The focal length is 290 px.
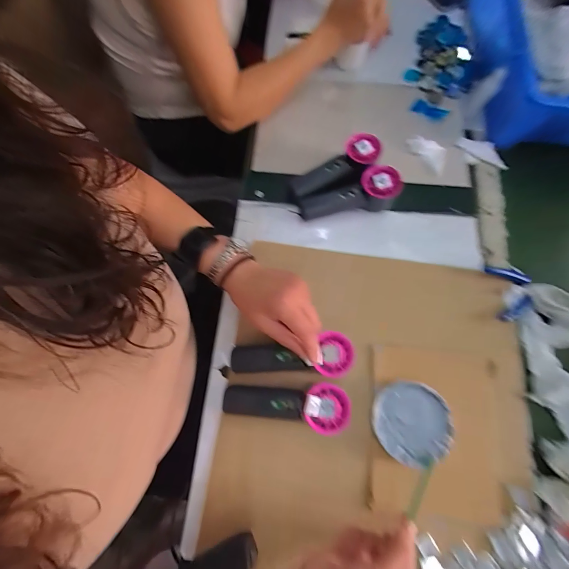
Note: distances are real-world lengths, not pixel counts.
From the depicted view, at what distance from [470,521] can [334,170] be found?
0.52 meters

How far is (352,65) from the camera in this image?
21.87 inches

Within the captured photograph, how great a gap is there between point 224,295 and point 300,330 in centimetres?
14.6

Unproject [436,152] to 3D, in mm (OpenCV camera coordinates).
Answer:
(274, -238, 517)

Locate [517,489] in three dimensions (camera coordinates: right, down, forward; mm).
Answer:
(301, 265, 370)

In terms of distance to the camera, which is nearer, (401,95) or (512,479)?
(512,479)

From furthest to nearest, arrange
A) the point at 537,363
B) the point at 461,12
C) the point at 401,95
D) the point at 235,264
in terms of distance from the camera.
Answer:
the point at 461,12 > the point at 401,95 > the point at 537,363 > the point at 235,264

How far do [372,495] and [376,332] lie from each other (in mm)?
249

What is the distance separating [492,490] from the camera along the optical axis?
1.210 feet

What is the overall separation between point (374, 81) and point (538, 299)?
0.50 m

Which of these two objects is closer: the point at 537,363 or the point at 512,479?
the point at 512,479

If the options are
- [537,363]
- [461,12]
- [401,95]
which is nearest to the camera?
[537,363]

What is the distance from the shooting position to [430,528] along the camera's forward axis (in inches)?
14.16

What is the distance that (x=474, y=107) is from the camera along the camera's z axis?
0.52m

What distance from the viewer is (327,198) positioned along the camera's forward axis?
456 mm

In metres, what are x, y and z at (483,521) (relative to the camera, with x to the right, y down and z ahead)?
(0.250, 0.297, 0.359)

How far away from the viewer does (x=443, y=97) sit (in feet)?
1.83

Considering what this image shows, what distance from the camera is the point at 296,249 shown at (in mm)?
463

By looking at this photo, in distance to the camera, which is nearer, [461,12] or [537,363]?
[537,363]

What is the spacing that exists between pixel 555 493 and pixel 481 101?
0.61m

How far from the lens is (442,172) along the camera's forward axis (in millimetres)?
509

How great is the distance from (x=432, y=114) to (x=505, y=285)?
34.1cm

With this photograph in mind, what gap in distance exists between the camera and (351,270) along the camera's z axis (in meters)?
0.48
